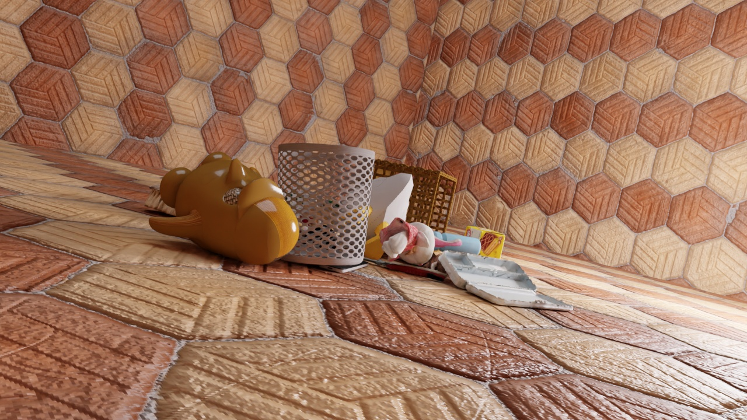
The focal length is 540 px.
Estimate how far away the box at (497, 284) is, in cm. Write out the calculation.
Edges: (439, 257), (572, 309)
Actual span ≈ 26.5 cm
Apparent span = sqrt((572 - 439)^2 + (309 - 257)^2) = 143 px
Depth = focal length * actual span / apparent span = 540 * 26.5 / 143 = 100.1 cm
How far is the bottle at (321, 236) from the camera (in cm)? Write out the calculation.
Edges: (299, 238), (343, 241)
Actual span ≈ 8.6 cm
Apparent span = sqrt((343 - 299)^2 + (241 - 238)^2) = 44 px
Depth = focal length * actual span / apparent span = 540 * 8.6 / 44 = 105.5 cm
